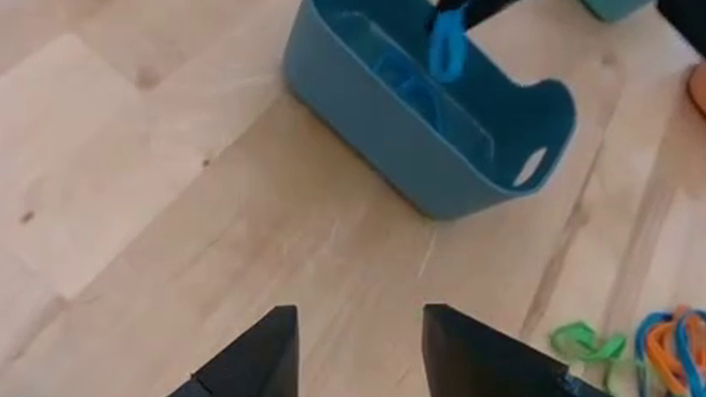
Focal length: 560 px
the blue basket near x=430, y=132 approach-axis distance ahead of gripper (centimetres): 16
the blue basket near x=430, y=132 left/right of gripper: right
